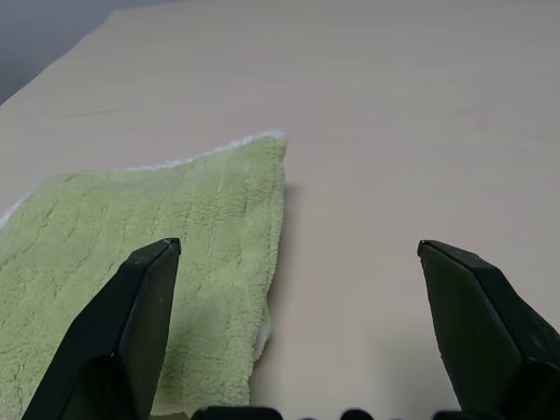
the spot at pixel (472, 396) z-depth:
0.092 metres
the spot at pixel (491, 205) to the spot at pixel (255, 246) depth separation:
0.044 metres
point-to-point distance the spot at pixel (491, 205)–the spot at pixel (541, 247):
0.037 metres
the spot at pixel (541, 247) depth from viewpoint:
0.207 metres
